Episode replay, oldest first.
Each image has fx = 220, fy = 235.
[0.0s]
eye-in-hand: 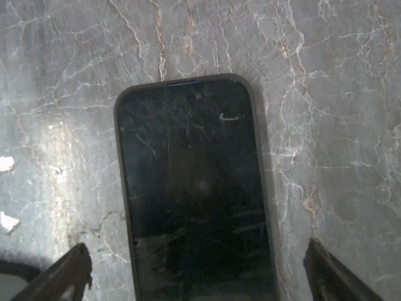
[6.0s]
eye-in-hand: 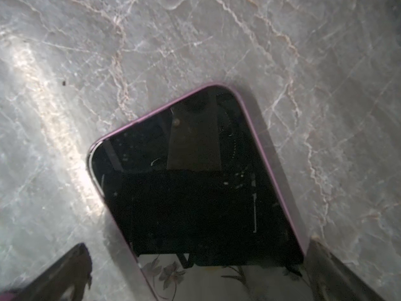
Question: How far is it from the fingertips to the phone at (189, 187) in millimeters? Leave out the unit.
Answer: 27

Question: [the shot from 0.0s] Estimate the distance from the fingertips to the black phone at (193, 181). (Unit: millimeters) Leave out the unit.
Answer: 33

